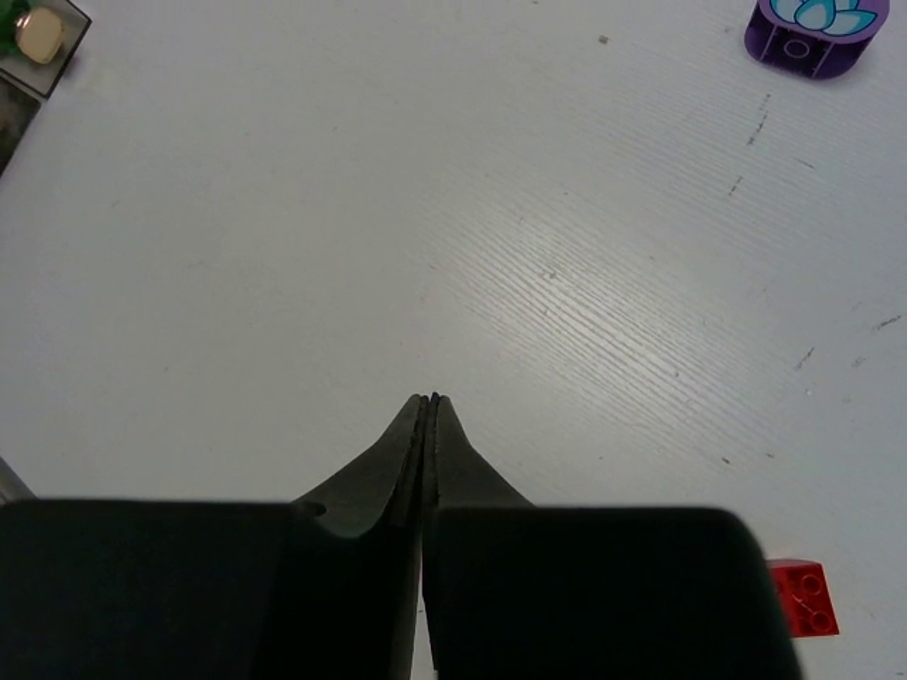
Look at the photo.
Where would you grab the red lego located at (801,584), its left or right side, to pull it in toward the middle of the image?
left
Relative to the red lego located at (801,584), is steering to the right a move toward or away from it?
toward
